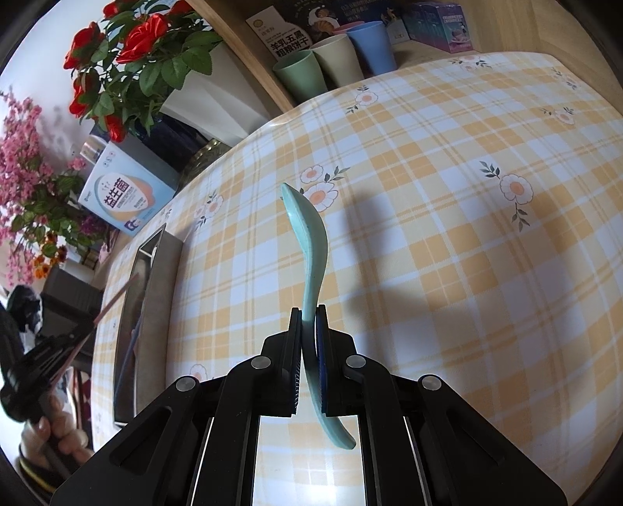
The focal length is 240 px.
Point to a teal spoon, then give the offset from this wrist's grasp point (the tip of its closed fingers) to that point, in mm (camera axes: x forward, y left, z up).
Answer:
(307,230), offset (-8, 1, 51)

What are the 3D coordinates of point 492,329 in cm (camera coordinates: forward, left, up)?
(10.4, -10.7, -4.1)

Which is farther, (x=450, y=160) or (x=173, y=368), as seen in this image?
(x=173, y=368)

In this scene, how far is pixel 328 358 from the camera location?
0.263 ft

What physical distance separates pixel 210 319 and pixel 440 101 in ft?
1.15

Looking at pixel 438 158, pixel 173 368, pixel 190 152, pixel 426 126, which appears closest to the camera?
pixel 438 158

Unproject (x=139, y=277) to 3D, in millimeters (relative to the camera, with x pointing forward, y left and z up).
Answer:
(310, 264, -30)

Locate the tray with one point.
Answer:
(150, 256)

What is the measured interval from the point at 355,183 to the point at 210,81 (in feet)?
0.89

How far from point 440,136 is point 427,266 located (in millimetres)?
137

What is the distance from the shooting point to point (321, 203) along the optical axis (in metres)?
0.21

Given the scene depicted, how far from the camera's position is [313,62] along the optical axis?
0.28 metres

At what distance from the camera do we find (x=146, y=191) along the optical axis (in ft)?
1.65

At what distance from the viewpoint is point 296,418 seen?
136 millimetres

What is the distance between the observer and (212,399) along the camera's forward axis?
0.07 metres

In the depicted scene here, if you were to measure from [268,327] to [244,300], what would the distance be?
3.9cm

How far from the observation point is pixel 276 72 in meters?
0.29

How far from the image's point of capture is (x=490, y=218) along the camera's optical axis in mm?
131

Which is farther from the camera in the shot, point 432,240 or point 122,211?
point 122,211
